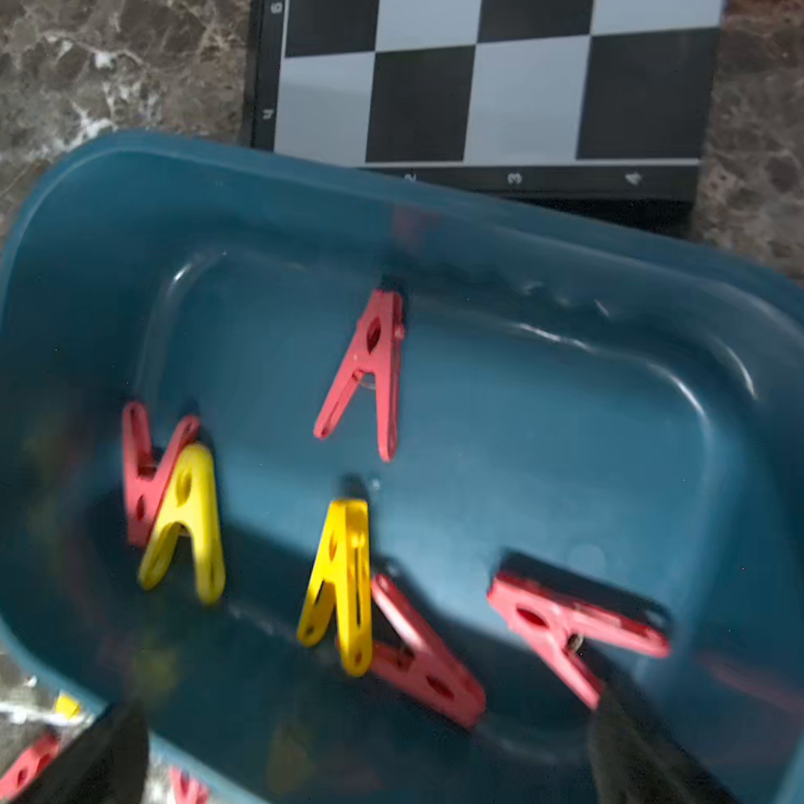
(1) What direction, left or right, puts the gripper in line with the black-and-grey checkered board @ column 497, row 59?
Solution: Right.
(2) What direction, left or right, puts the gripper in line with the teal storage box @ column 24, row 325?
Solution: Left.
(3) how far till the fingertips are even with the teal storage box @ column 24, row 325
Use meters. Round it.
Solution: 0.11 m.
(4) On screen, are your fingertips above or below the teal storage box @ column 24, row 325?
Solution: Below.
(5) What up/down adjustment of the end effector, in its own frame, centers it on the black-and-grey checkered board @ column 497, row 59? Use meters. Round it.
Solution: Up by 0.11 m.
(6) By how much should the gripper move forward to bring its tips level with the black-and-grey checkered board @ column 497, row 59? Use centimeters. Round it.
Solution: 12 cm.
